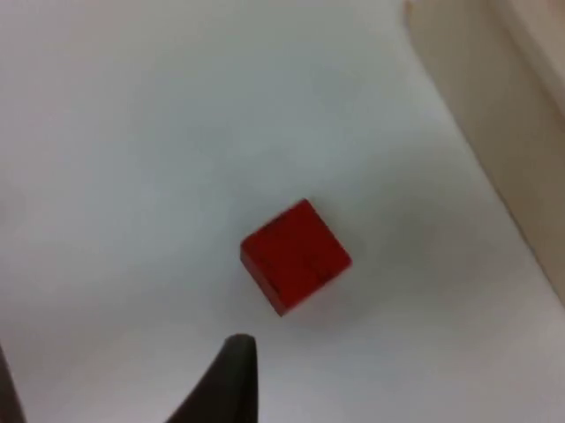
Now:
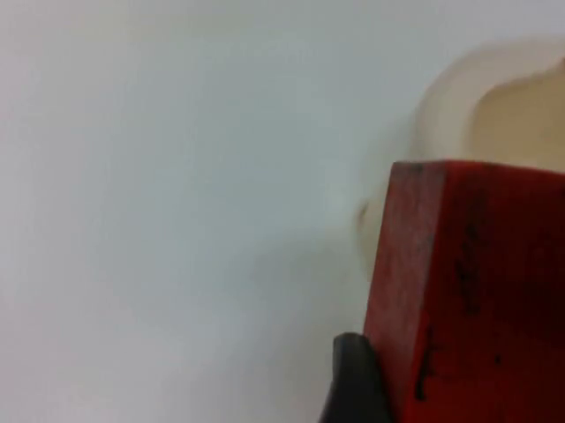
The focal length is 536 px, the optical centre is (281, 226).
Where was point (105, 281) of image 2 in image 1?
[190, 86]
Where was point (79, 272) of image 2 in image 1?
[166, 80]
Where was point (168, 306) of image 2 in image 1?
[249, 104]
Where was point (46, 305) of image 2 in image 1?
[142, 111]
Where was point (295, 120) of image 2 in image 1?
out of view
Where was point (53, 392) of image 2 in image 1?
[163, 183]
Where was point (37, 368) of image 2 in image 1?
[146, 164]
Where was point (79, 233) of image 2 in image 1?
[159, 46]
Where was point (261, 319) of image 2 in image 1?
[337, 109]
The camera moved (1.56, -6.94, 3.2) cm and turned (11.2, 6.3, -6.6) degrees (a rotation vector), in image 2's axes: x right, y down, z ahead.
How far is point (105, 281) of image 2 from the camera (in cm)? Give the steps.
Match in image 1: (190, 86)
Lens distortion: small
With the camera's turn undone = (190, 86) rotated by (-11.2, -6.3, 6.6) degrees = (143, 179)
Shift in y = 179 - 281 = -102 px
Pixels from centre = 179 - 226 = -47 px
Depth = (focal length × move down - pixels from centre × move ahead) / shift = (536 × (-6.94) - (-47) × 3.2) / (-102) = (-3719.84 - (-150.4)) / (-102) = -3569.44 / (-102) = 35.0 cm
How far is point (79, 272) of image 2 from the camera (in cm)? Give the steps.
Match in image 1: (166, 80)
Lens distortion: small
With the camera's turn undone = (166, 80) rotated by (-11.2, -6.3, 6.6) degrees = (120, 170)
Shift in y = 170 - 272 = -102 px
Pixels from centre = 170 - 226 = -56 px
Depth = (focal length × move down - pixels from centre × move ahead) / shift = (536 × (-6.94) - (-56) × 3.2) / (-102) = (-3719.84 - (-179.2)) / (-102) = -3540.64 / (-102) = 34.7 cm
